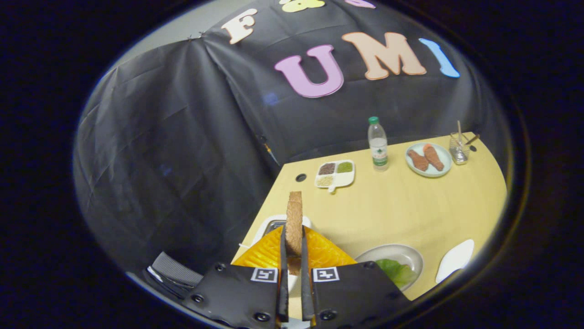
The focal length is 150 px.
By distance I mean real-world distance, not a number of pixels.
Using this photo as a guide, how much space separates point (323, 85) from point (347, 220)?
0.691 metres

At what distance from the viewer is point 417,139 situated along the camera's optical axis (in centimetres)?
63.1

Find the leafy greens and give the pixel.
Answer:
(396, 270)

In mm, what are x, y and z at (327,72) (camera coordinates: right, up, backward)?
(155, 540, -564)

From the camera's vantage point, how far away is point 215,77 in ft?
1.912

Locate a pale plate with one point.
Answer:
[429,159]

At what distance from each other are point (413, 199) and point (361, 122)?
52.4 centimetres

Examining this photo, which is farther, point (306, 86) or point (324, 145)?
point (324, 145)

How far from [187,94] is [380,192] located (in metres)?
0.987

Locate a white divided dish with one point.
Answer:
(335,173)

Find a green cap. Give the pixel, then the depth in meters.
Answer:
(373, 120), 0.420 meters

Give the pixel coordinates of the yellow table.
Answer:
[401,205]

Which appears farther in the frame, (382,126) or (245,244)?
(382,126)

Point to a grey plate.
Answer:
(412, 258)

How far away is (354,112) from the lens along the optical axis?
677 mm

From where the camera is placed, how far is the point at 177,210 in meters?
0.509

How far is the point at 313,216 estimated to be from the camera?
1.605 ft

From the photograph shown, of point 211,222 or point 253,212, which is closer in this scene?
point 211,222

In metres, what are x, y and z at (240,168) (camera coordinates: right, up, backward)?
(-0.302, 0.013, -0.774)

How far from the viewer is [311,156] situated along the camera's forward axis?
3.028 feet

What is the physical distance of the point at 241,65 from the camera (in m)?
0.589

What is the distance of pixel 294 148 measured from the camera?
908 millimetres

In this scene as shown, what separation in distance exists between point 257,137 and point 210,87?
1.512 feet
